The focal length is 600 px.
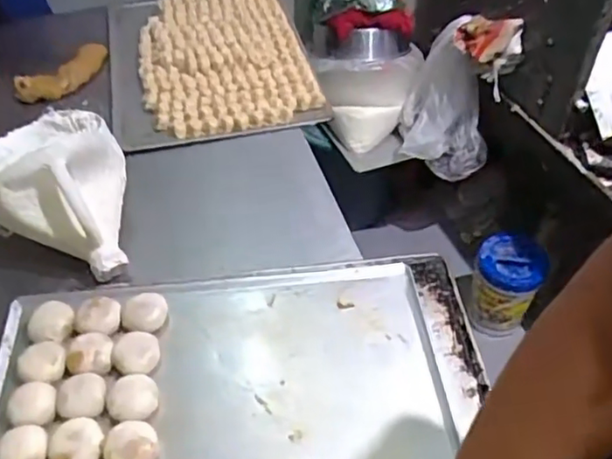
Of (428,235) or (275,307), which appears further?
(428,235)

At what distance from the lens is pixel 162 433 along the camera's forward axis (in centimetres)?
59.0

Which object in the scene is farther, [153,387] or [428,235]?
[428,235]

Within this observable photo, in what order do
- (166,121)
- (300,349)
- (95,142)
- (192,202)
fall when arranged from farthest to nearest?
1. (166,121)
2. (192,202)
3. (95,142)
4. (300,349)

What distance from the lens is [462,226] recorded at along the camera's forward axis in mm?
1977

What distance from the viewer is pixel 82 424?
58.0 centimetres

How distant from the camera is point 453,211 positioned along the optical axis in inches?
77.80

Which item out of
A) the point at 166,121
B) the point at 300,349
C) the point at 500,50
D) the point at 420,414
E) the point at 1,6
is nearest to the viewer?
the point at 420,414

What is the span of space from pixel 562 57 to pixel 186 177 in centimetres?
91.4

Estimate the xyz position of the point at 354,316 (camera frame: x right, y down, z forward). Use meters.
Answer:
(0.055, 0.099, 0.693)

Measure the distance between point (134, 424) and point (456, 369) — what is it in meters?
0.334

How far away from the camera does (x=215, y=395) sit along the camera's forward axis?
627 millimetres

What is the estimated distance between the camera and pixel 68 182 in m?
0.704

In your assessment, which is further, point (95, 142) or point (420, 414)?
point (95, 142)

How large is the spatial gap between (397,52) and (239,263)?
3.584ft

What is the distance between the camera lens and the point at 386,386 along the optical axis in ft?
2.054

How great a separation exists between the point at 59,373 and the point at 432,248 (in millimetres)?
1543

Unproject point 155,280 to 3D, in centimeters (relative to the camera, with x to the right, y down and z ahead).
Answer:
(-18.8, 6.3, 74.7)

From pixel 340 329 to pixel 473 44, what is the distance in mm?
939

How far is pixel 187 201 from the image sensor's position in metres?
0.856

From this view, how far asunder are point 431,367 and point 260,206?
35.4cm

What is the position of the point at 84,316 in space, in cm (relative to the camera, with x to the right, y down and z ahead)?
(-24.7, 9.6, 66.4)

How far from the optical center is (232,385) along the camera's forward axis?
0.636 m
